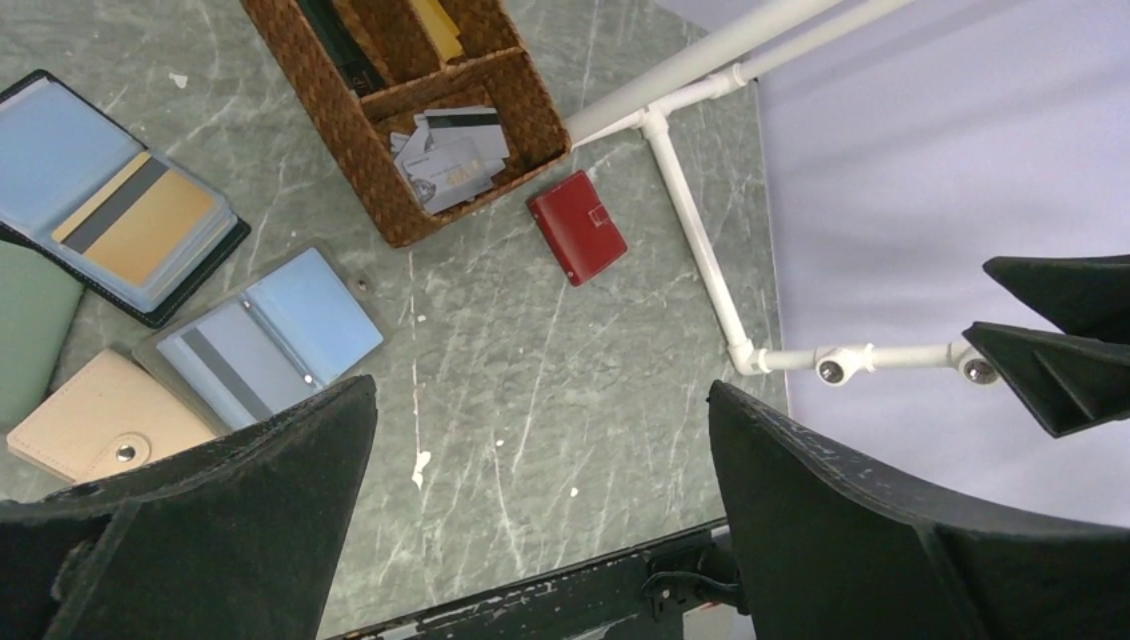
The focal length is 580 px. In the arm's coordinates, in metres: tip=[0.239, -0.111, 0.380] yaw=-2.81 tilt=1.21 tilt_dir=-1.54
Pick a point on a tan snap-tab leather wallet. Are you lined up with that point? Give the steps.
Tan snap-tab leather wallet: at (111, 423)
Where the gripper would land if lowered straight down: (250, 427)
Gap right in the image ~ -0.084 m
Gap up in the image ~ -0.002 m
Image right, in the arm's axes = (cos(yaw), sin(yaw)) = (cos(-2.81), sin(-2.81)) = (-0.946, -0.326)
Image up, in the arm's axes = (-sin(yaw), cos(yaw)) = (0.326, -0.946)
Move = gap right * image right + gap up * image up = -0.084 * (-0.946, -0.326) + (-0.002) * (0.326, -0.946) = (0.079, 0.029) m
Goal = tip + move = (0.239, -0.111) + (0.079, 0.029) = (0.318, -0.082) m
Distance to move = sqrt(0.079**2 + 0.029**2) = 0.084 m
Lined up (within 0.02 m)? 0.084 >= 0.02, so no
